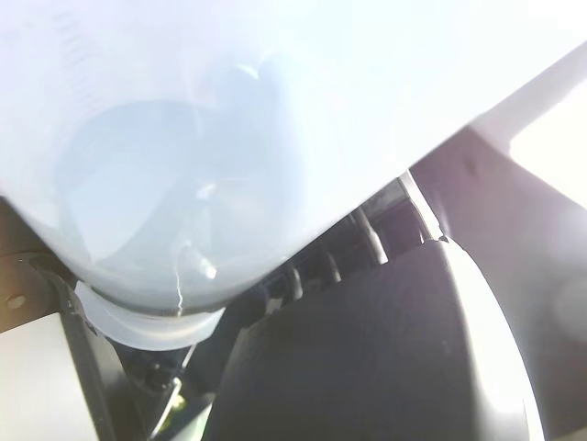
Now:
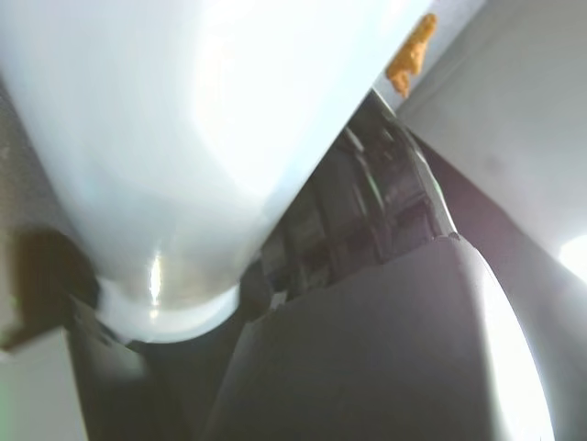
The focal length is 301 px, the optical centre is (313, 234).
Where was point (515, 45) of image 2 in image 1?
out of view
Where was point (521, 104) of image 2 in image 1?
out of view
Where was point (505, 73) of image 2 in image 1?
out of view
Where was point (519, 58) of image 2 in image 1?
out of view
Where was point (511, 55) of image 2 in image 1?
out of view
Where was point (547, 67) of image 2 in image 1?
out of view
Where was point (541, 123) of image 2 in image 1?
out of view
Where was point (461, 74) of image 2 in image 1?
out of view
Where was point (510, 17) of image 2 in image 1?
out of view
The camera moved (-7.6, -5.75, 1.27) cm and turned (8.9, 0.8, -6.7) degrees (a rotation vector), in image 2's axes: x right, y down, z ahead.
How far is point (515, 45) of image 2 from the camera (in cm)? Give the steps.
Match in image 1: out of view, so can't triangulate
Depth by eye ≈ 36.1 cm
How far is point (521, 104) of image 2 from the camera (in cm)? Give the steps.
Match in image 1: out of view, so can't triangulate
Depth by eye ≈ 38.4 cm
